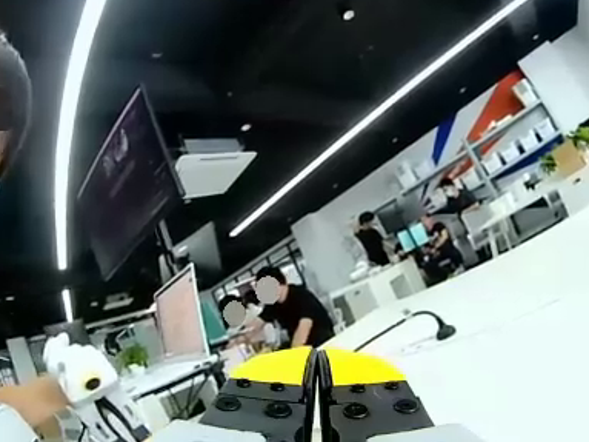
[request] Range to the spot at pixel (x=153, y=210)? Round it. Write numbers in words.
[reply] seventy-eight centimetres
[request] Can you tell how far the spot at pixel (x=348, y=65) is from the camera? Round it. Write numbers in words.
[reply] three hundred twenty-one centimetres
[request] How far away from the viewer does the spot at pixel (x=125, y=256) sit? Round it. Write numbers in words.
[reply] ninety-one centimetres
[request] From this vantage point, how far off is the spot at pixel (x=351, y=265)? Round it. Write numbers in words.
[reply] five hundred thirteen centimetres
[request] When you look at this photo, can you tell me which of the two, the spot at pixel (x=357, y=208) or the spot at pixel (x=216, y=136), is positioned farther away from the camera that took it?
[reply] the spot at pixel (x=357, y=208)
